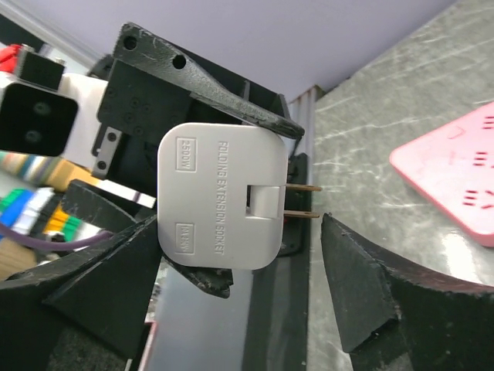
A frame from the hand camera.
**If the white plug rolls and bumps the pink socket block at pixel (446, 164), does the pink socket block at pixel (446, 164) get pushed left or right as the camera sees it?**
right

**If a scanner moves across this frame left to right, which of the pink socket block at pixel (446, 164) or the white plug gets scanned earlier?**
the white plug

